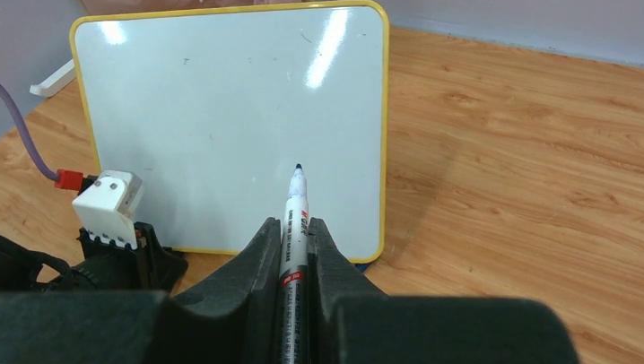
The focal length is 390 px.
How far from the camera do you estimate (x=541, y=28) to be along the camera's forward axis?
639 mm

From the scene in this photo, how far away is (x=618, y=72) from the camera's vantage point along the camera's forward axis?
59.8 cm

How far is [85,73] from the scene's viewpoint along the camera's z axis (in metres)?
0.421

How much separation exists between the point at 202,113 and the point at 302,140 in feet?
0.376

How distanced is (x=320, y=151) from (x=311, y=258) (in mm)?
298

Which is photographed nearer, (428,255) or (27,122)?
(428,255)

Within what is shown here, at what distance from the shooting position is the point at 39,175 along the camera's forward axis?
2.053 feet

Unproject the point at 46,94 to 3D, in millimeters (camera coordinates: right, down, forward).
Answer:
(-546, -173, 739)

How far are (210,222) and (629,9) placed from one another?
26.21 inches

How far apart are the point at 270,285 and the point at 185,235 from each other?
0.407 m

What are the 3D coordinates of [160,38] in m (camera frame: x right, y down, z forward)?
(-0.170, -0.151, 0.396)

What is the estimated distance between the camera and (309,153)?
0.410 meters

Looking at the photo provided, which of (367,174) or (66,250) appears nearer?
(367,174)

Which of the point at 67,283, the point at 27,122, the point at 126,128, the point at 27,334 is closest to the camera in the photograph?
the point at 27,334

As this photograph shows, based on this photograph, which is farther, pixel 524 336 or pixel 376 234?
pixel 376 234

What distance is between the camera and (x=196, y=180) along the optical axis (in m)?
0.443

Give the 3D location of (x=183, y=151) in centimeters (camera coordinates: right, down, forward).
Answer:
(-15.8, -3.5, 43.4)

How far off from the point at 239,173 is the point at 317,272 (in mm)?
353

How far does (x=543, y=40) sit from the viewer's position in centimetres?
65.3

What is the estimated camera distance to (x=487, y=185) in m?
0.512

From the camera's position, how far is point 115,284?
1.183 ft

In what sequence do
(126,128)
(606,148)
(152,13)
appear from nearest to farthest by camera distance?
(152,13) < (126,128) < (606,148)

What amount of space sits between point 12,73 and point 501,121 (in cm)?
88.8
